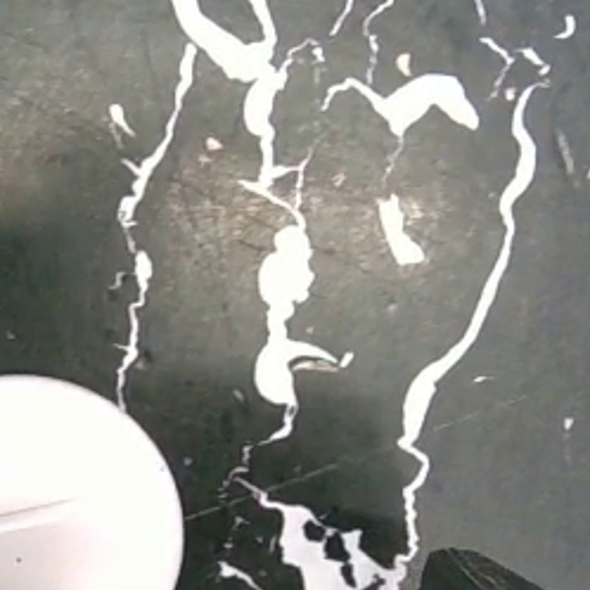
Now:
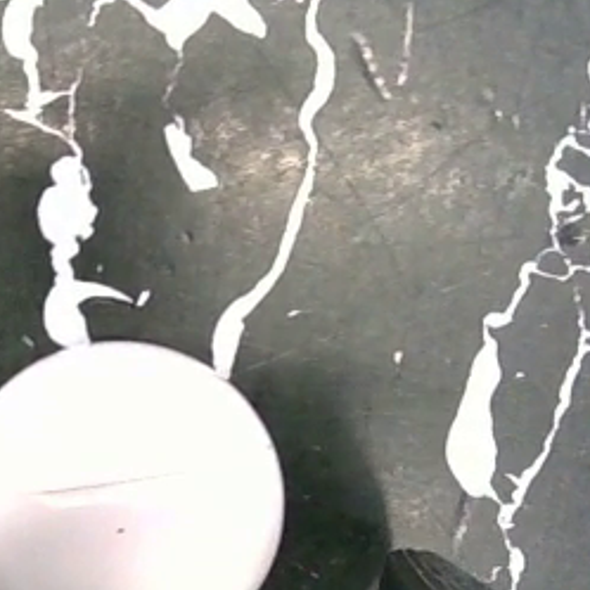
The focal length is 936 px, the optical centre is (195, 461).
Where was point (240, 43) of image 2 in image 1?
[454, 133]
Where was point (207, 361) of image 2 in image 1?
[398, 420]
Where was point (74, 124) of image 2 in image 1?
[300, 197]
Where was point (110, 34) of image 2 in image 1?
[340, 118]
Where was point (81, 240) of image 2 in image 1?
[296, 303]
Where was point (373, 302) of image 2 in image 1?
[550, 372]
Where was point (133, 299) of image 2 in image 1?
[338, 360]
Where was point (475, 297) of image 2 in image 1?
out of view
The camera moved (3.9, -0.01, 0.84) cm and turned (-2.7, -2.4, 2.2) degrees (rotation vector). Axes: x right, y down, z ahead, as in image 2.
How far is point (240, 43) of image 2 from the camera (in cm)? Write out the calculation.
In image 1: (454, 133)
Lens distortion: small
Corrected for the turn = (454, 133) rotated by (2.7, 2.4, -2.2) degrees = (488, 67)
Parallax in x = 488 - 240 = 248 px
Pixels from centre = 488 - 195 = 293 px
Depth = (focal length * move right - pixels from centre * move ahead) / parallax = (936 * 3.9 - 293 * 0.84) / 248 = (3650.4 - 246.12) / 248 = 3404.28 / 248 = 13.7 cm
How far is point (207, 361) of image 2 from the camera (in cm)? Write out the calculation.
In image 1: (398, 420)
Lens distortion: small
Corrected for the turn = (398, 420) rotated by (2.7, 2.4, -2.2) degrees = (438, 366)
Parallax in x = 438 - 207 = 231 px
Pixels from centre = 438 - 195 = 243 px
Depth = (focal length * move right - pixels from centre * move ahead) / parallax = (936 * 3.9 - 243 * 0.84) / 231 = (3650.4 - 204.12) / 231 = 3446.28 / 231 = 14.9 cm
